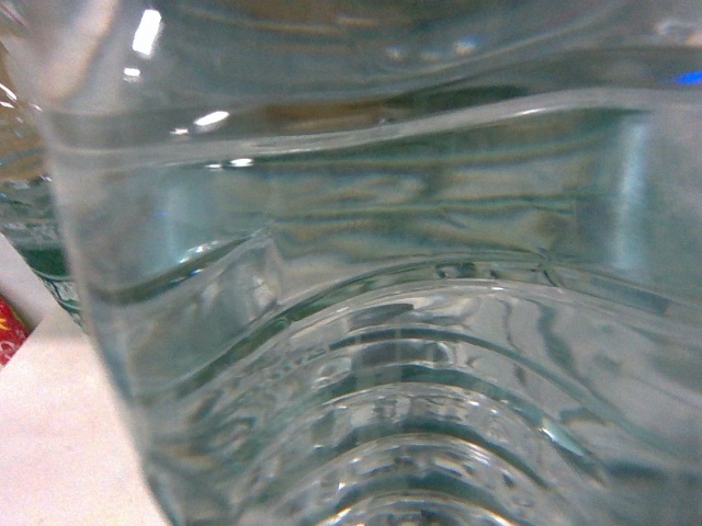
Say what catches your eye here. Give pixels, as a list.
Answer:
- ribbed clear water bottle (373, 308)

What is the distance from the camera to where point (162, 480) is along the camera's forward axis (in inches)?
7.76
